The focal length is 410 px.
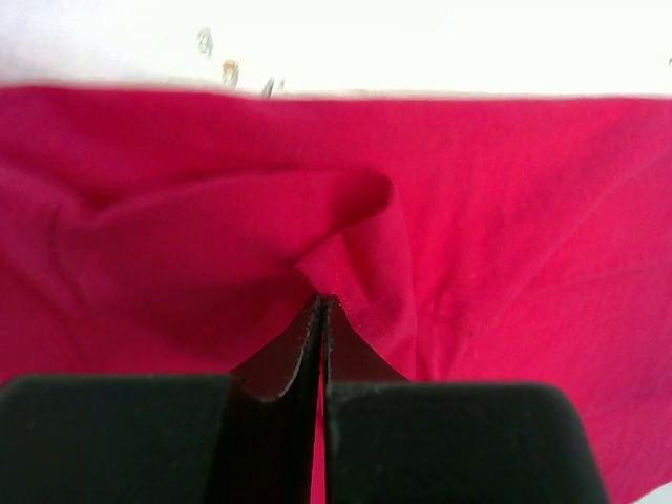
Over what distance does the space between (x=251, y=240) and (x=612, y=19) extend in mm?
207

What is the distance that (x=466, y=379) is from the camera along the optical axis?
22.8 cm

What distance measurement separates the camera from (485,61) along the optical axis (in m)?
0.175

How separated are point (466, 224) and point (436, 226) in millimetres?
17

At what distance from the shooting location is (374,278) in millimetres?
169

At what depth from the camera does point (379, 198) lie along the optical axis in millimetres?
166

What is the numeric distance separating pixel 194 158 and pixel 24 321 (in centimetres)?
7.6

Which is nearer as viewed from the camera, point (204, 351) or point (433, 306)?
point (204, 351)

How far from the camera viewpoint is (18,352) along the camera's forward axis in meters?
0.132

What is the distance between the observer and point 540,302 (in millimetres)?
234

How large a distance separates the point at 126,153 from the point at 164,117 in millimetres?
17

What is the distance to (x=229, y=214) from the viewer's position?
144 mm

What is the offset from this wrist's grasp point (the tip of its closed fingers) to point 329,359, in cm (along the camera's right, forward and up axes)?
(0.5, -5.7, 0.1)

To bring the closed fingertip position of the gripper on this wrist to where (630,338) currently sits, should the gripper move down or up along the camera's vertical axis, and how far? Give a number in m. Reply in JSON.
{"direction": "down", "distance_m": 0.036}

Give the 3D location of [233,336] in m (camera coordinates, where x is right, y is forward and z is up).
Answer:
(-0.042, 0.158, -0.031)

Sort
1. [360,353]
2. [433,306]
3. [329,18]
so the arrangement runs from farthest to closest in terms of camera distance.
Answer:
[433,306] → [329,18] → [360,353]

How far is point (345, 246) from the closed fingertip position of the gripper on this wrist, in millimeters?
34

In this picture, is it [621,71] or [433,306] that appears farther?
[621,71]

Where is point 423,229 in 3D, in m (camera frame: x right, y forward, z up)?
(0.036, 0.183, 0.012)

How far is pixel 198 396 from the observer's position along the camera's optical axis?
33mm

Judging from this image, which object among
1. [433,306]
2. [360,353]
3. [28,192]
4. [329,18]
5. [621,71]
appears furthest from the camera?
[621,71]

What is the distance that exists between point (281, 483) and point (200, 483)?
0.123 feet

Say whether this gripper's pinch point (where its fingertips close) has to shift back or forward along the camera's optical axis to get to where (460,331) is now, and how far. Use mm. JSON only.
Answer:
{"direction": "forward", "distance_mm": 51}

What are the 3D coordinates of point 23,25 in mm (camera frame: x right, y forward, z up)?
(-85, 108, 61)

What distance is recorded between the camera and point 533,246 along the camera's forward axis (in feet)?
0.680
